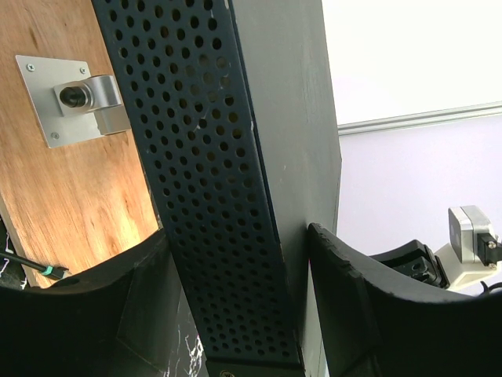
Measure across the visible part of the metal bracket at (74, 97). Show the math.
Physical size ~ 10.0 cm
Edges: (62, 59), (88, 139)
Size in the image = sqrt((88 - 62)**2 + (139 - 59)**2) = 84 px
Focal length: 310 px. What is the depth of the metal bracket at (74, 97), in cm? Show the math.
Depth = focal length * physical size / size in the image = 310 * 10.0 / 84 = 36.9 cm
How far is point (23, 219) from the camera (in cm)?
31.1
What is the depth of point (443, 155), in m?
0.907
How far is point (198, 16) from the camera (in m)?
0.080
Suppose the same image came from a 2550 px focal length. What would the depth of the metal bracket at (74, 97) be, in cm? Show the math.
Depth = focal length * physical size / size in the image = 2550 * 10.0 / 84 = 303.6 cm
